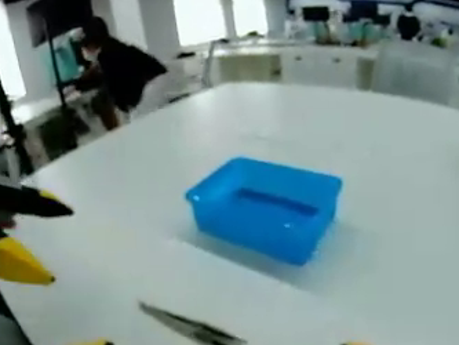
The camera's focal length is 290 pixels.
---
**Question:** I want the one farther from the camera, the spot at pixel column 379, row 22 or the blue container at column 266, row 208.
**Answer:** the spot at pixel column 379, row 22

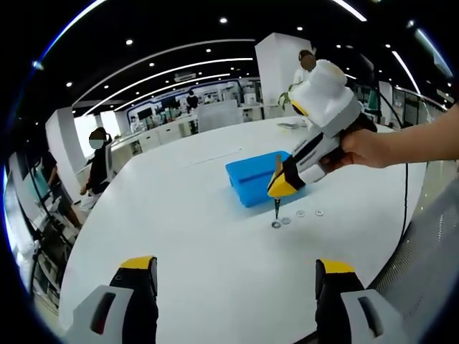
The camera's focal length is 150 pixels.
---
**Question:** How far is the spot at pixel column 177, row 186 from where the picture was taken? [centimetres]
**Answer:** about 43.3 cm

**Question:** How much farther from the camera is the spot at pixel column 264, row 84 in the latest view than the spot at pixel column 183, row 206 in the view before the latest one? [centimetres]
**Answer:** 250.5 cm

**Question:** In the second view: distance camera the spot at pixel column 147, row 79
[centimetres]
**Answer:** about 319.8 cm

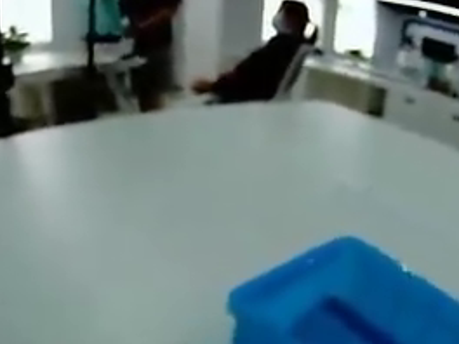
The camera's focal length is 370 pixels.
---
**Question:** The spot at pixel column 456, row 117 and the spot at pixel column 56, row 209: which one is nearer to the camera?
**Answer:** the spot at pixel column 56, row 209

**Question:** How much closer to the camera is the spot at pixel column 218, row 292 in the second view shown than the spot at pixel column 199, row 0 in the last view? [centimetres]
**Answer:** 358.5 cm

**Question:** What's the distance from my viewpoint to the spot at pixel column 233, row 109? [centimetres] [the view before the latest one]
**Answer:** about 159.2 cm

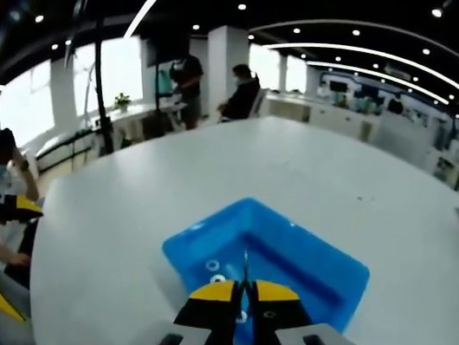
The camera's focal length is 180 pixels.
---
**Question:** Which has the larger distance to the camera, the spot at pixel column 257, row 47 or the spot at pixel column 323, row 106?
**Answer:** the spot at pixel column 257, row 47

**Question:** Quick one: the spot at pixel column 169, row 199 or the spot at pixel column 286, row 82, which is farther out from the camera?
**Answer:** the spot at pixel column 286, row 82

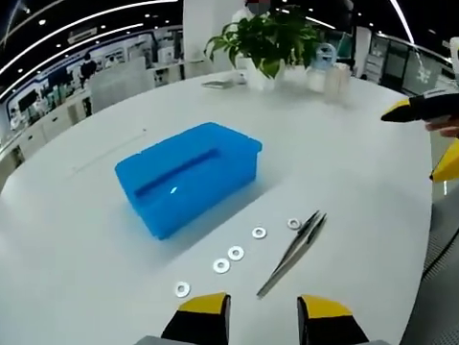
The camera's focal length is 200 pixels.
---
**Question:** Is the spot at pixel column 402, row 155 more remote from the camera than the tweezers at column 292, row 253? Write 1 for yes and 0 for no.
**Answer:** 1

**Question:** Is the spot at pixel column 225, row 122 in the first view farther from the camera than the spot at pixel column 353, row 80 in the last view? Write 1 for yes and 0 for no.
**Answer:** 0

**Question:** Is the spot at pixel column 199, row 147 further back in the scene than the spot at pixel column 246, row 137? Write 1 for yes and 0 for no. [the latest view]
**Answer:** 1

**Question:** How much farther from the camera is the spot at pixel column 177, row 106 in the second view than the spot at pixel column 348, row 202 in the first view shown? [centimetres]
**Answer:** 414.8 cm

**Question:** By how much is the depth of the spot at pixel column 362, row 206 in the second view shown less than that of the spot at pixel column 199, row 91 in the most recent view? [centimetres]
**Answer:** 48.7 cm

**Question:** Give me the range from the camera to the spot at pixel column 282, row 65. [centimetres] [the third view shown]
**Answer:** about 173.5 cm

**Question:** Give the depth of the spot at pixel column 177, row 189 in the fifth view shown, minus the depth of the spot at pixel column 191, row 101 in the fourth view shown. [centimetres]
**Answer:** -217.8 cm

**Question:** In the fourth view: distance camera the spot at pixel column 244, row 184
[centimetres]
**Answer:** about 36.0 cm

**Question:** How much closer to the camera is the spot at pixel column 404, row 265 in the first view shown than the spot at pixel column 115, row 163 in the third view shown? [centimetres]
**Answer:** 21.4 cm

